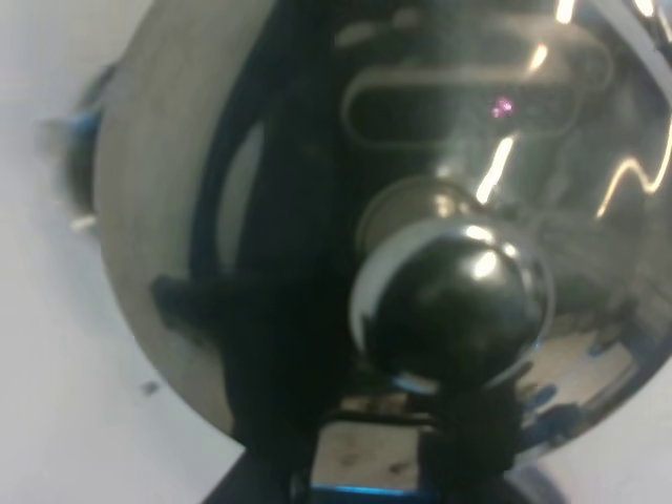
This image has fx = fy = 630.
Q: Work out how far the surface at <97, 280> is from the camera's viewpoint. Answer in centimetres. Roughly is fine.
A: 29 centimetres
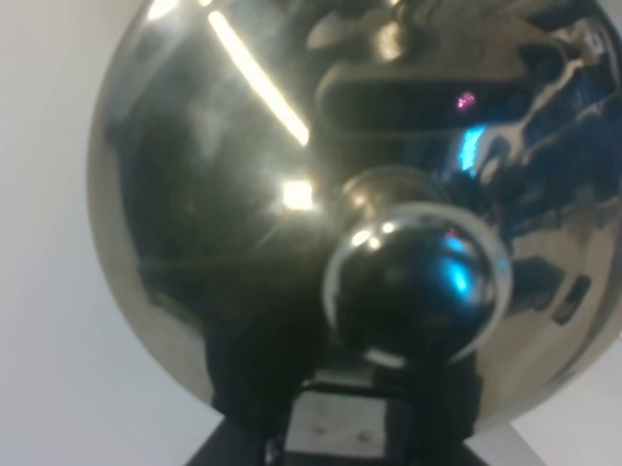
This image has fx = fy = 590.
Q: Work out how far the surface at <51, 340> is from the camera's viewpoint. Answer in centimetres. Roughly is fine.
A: 31 centimetres
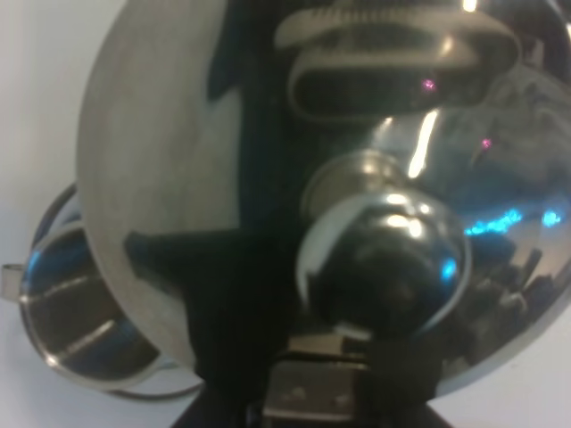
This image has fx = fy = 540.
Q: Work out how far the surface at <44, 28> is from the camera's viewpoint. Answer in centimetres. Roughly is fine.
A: 23 centimetres
